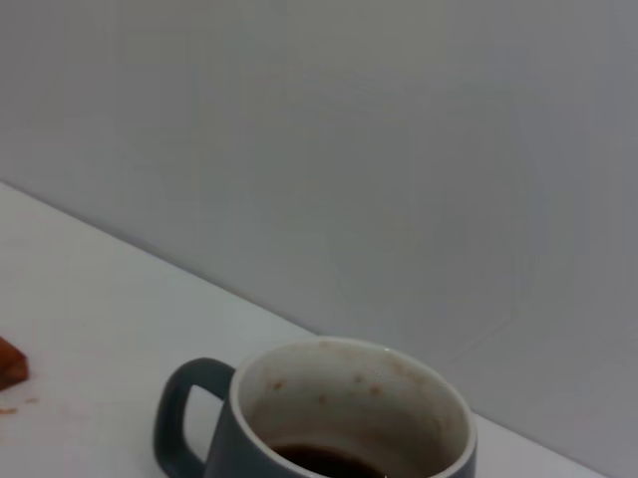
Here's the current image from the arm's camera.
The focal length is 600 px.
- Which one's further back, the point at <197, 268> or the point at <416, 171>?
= point at <197, 268>
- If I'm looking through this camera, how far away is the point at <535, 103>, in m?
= 0.337
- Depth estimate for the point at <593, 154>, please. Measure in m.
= 0.330
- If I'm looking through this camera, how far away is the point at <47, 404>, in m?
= 0.368
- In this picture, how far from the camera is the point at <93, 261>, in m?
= 0.525
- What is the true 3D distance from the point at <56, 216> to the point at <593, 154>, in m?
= 0.470
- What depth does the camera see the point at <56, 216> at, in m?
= 0.576
